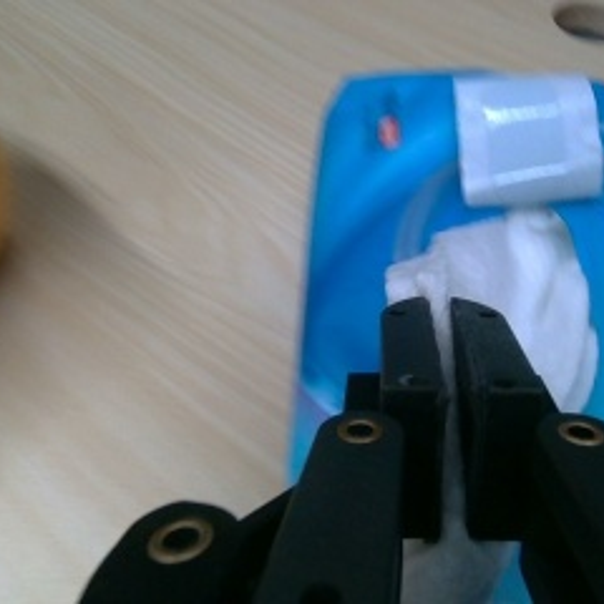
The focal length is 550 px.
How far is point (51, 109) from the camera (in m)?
0.264
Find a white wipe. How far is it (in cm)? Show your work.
Pixel: (529, 137)
Opposite edges: (458, 144), (596, 133)
Span in pixels = sqrt((596 - 458)^2 + (144 - 133)^2) = 138 px
True span: about 3.7 cm
Distance = focal length * true span / span in pixels = 550 * 3.7 / 138 = 14.7 cm
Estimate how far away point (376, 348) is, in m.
0.121
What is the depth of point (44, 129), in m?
0.255
